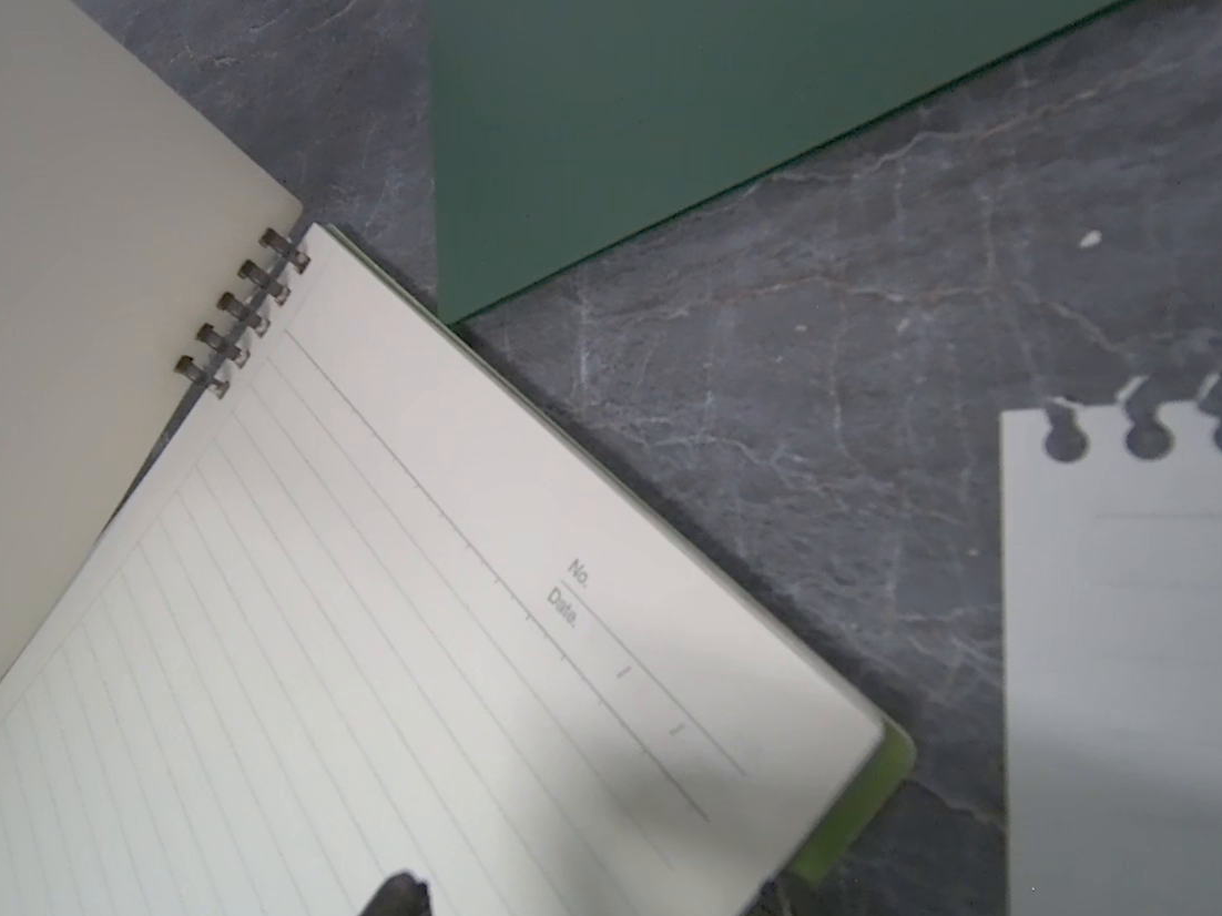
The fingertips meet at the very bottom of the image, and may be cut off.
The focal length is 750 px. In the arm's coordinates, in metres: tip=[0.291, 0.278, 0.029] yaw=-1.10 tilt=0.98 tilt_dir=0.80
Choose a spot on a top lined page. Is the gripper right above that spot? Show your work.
Top lined page: at (382, 651)
Going straight down, the gripper lands at: (650, 904)
Error right in the image ~ -0.054 m
Error up in the image ~ 0.040 m
Image right, in the arm's axes = (cos(yaw), sin(yaw)) = (cos(-1.10), sin(-1.10)) = (0.454, -0.891)
Image up, in the arm's axes = (-sin(yaw), cos(yaw)) = (0.891, 0.454)
Move = error right * image right + error up * image up = -0.054 * (0.454, -0.891) + 0.040 * (0.891, 0.454) = (0.011, 0.066) m
Target = tip + move = (0.291, 0.278) + (0.011, 0.066) = (0.302, 0.344) m
Length of the move = sqrt(0.011**2 + 0.066**2) = 0.067 m
Lined up (within 0.02 m)? 0.067 >= 0.02, so no
